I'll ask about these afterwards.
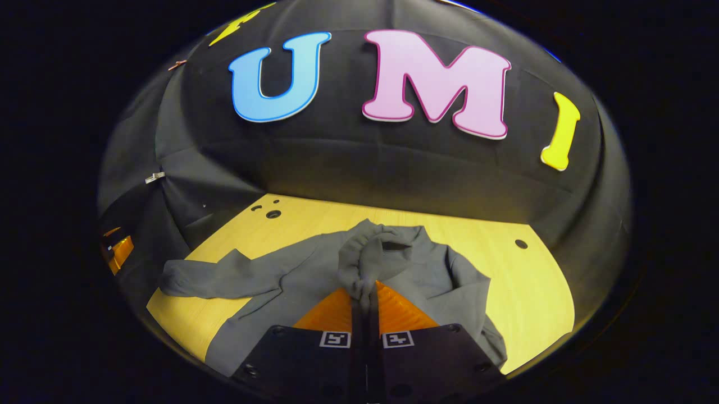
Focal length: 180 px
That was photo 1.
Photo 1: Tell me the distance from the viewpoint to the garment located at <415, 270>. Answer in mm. 349
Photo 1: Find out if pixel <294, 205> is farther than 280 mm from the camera Yes.
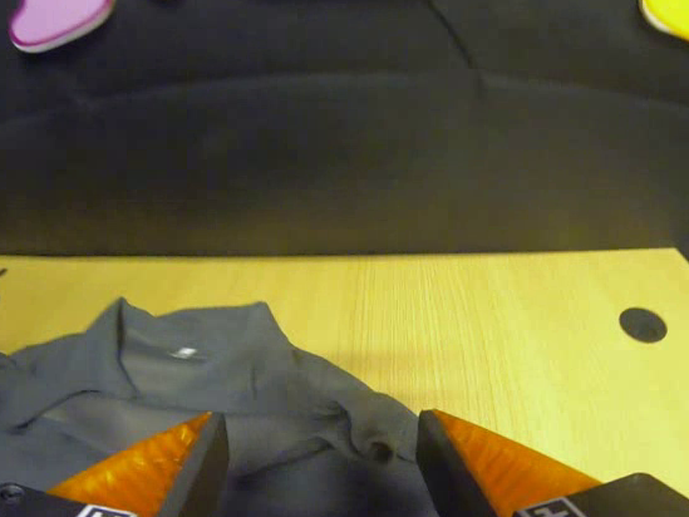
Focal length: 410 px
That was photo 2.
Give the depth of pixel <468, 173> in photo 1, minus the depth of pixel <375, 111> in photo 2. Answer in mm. 130
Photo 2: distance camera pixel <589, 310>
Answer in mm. 336
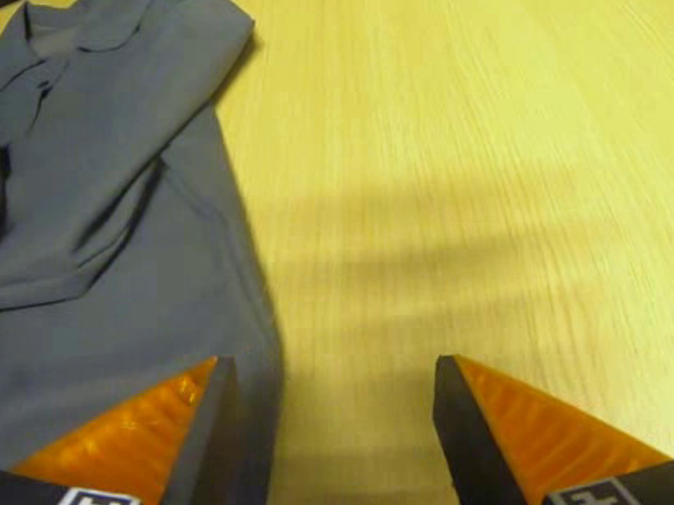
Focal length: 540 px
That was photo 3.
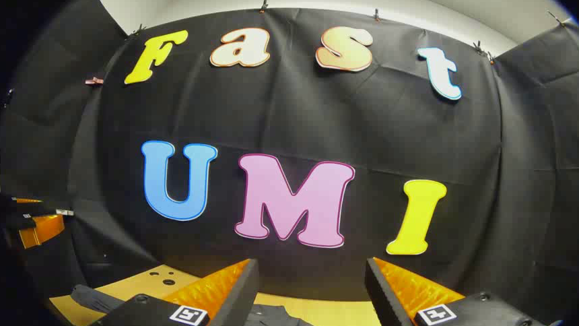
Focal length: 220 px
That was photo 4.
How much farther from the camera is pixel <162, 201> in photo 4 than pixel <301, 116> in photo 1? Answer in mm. 277
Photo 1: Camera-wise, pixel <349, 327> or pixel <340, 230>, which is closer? pixel <349, 327>
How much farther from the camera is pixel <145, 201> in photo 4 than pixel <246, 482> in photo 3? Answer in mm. 466
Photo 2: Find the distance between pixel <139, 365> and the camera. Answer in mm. 314
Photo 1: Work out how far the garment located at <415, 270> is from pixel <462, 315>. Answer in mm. 154
